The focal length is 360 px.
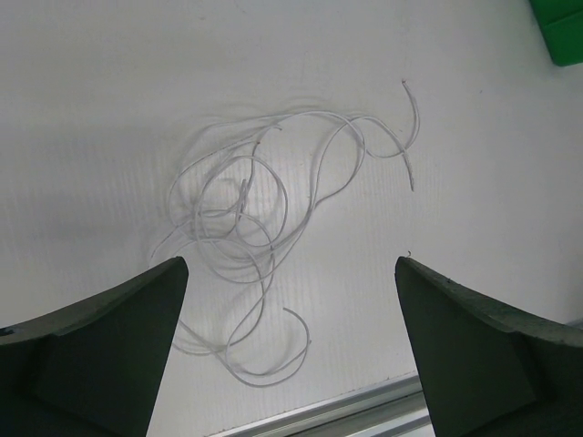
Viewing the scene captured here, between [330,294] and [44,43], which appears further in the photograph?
[330,294]

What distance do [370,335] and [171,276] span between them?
22.8 cm

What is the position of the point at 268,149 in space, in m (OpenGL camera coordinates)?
(-0.019, 0.055, -0.265)

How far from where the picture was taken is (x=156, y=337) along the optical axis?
4.63 inches

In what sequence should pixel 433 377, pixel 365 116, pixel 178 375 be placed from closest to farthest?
pixel 433 377, pixel 178 375, pixel 365 116

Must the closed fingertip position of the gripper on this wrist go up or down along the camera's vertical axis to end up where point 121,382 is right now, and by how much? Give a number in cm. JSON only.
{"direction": "down", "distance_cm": 2.6}

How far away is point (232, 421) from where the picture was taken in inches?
10.89

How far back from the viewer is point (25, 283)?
21.9cm

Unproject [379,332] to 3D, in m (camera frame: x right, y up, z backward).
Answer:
(0.076, -0.097, -0.317)

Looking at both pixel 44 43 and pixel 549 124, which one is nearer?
pixel 44 43

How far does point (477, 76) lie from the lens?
1.082 feet

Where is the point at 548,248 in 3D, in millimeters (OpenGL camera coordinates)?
(280, -26, -387)

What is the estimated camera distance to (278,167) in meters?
0.269

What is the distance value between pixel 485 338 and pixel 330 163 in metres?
0.218

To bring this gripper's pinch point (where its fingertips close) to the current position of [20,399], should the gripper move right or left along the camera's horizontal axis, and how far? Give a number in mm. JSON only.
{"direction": "left", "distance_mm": 46}

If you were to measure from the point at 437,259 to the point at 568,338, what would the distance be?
0.278m

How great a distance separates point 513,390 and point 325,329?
9.21 inches

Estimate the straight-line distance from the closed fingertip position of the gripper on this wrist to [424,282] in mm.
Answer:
55

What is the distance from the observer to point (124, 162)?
232 millimetres

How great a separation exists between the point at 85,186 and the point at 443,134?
290 mm

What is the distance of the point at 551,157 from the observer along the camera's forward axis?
0.376 m

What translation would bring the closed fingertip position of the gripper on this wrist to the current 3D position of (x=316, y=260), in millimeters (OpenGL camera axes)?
(20, -12, -139)

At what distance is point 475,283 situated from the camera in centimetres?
35.3

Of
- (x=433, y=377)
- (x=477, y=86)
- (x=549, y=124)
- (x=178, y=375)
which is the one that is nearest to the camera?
(x=433, y=377)

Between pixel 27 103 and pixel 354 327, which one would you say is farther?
pixel 354 327

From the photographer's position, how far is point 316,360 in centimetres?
29.7

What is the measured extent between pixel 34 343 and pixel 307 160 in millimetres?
232
